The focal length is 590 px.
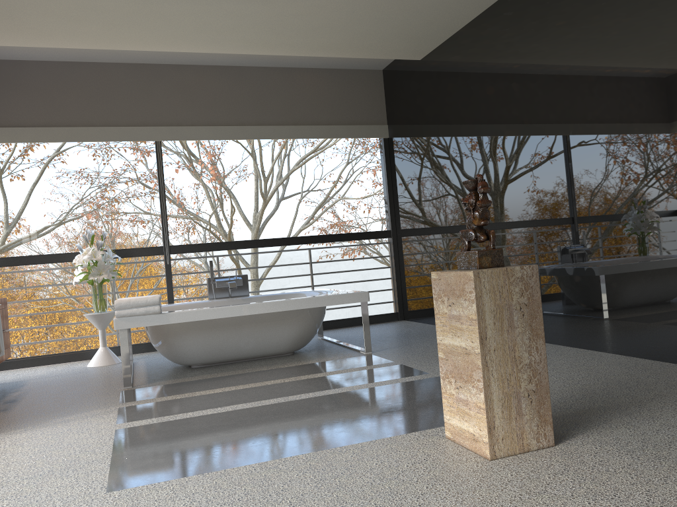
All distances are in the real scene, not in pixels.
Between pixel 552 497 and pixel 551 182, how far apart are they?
2990mm

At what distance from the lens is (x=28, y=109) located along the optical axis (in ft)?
18.8

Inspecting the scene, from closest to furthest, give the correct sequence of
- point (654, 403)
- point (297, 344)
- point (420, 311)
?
point (654, 403) → point (297, 344) → point (420, 311)

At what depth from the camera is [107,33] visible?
4.77m

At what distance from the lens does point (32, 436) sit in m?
3.06

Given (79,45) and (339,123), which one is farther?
(339,123)

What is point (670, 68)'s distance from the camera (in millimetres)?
3332

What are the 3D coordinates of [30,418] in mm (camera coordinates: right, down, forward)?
(-1817, 1013, 3462)

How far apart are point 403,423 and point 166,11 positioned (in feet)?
11.6

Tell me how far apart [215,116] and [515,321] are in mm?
4885

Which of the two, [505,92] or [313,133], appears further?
[313,133]

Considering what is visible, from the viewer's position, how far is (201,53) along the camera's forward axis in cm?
597

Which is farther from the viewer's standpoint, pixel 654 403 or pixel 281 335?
pixel 281 335

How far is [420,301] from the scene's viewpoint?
6.50m

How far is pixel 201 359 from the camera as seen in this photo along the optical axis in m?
4.70

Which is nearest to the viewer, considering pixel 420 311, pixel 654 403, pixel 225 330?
pixel 654 403

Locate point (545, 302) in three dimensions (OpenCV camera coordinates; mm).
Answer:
(1593, 418, 4505)

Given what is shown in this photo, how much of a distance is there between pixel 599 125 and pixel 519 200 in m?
0.99

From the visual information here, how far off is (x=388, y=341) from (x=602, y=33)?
300cm

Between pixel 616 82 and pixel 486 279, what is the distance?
2270 mm

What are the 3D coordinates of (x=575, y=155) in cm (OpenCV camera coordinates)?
(165, -64, 409)

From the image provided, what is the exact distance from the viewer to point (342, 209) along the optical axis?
28.8ft

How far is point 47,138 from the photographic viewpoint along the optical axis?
18.9 ft
